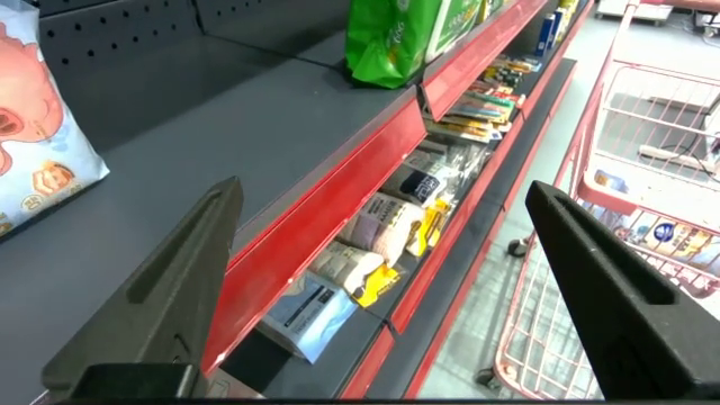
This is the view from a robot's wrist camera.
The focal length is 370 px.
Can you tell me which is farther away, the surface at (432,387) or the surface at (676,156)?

the surface at (676,156)

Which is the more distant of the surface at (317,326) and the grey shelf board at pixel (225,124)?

the surface at (317,326)

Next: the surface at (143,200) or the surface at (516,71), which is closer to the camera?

the surface at (143,200)

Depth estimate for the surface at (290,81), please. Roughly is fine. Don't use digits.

thirty-six centimetres

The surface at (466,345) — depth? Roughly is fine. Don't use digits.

one hundred nine centimetres

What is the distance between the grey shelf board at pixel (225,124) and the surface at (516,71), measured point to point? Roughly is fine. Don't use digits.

one hundred twenty-four centimetres

